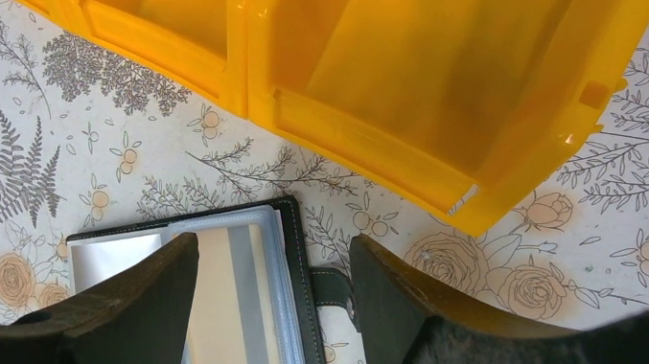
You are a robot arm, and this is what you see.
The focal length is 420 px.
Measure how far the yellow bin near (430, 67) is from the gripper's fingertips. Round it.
Something like 13 centimetres.
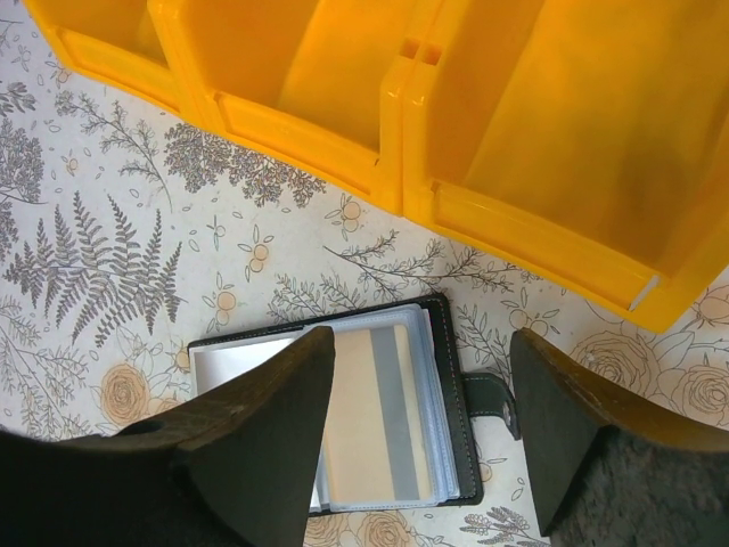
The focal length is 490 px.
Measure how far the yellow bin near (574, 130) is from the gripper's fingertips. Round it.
Something like 14 centimetres.
